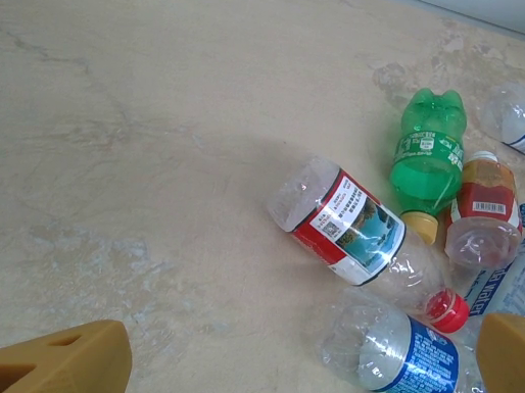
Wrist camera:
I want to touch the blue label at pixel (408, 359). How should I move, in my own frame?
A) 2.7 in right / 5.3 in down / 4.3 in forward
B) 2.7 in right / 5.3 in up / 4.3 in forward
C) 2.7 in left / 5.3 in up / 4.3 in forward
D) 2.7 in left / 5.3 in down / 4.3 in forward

A) 2.7 in right / 5.3 in down / 4.3 in forward

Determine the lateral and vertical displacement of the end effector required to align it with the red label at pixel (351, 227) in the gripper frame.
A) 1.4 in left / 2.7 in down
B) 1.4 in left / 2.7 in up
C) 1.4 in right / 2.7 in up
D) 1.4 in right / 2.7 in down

D) 1.4 in right / 2.7 in down

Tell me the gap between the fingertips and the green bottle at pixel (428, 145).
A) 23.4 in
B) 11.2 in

B) 11.2 in

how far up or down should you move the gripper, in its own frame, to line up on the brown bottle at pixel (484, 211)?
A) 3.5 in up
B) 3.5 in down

B) 3.5 in down

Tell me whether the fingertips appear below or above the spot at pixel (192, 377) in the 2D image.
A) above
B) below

A) above

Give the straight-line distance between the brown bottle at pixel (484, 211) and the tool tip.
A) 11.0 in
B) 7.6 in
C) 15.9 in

A) 11.0 in

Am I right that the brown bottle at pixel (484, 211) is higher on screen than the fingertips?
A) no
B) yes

B) yes

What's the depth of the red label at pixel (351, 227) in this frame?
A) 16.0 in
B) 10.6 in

B) 10.6 in

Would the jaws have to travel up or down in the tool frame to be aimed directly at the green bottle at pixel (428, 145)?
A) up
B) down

B) down

